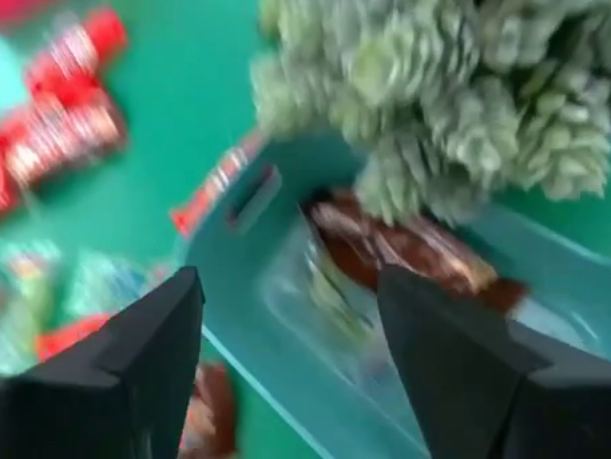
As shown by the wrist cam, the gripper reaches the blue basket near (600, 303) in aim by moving down.
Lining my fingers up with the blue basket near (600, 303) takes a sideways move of 0.116 m right.
